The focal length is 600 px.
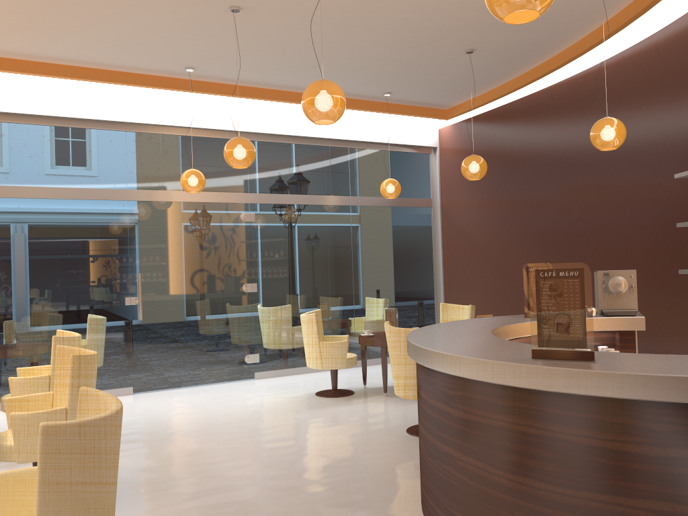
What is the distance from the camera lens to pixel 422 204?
9852mm

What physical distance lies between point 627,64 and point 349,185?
4193 mm

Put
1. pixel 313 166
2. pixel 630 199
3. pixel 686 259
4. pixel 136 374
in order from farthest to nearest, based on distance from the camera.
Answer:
pixel 313 166
pixel 136 374
pixel 630 199
pixel 686 259

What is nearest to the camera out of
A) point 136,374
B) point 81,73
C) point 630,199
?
point 630,199

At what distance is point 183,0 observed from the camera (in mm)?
5391

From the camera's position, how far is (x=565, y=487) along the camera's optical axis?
2.40 meters

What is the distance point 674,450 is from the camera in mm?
2185

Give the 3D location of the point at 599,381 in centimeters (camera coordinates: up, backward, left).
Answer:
(-47, -227, -97)

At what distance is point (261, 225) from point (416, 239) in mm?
2685

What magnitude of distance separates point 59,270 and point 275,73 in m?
3.60

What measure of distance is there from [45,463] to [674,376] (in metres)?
2.25

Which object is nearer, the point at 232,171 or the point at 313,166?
the point at 232,171

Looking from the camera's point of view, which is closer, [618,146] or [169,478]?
[169,478]

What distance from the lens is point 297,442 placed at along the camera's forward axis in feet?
17.3

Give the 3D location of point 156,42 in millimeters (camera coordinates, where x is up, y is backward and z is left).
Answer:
(2295, -6351, 2002)

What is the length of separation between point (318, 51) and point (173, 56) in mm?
1652

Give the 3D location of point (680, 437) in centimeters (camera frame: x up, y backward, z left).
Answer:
(-66, -218, -123)

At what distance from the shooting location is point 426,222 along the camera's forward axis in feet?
32.4

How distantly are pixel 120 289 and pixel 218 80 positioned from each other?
2.95m

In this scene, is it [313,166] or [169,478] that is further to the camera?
[313,166]

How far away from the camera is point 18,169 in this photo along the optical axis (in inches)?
281

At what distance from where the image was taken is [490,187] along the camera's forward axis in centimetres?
886

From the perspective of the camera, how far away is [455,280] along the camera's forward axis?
380 inches
